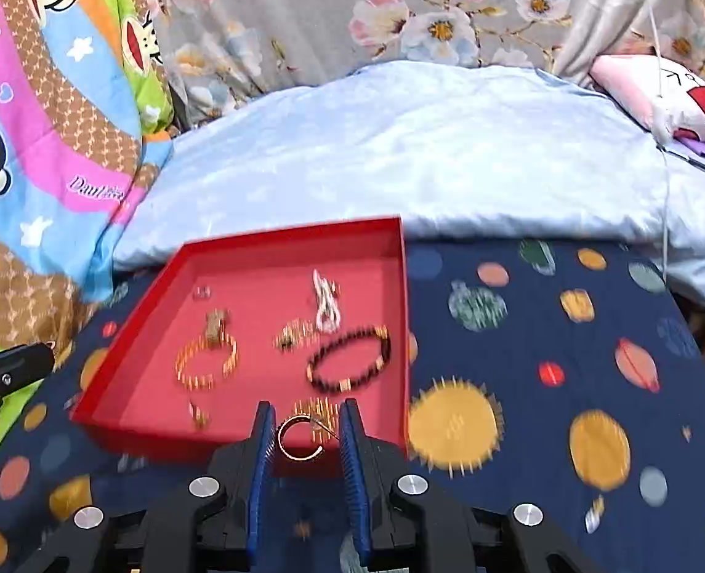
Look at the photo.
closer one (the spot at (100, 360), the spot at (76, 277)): the spot at (100, 360)
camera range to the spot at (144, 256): 0.45 m
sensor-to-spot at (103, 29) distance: 0.61 m
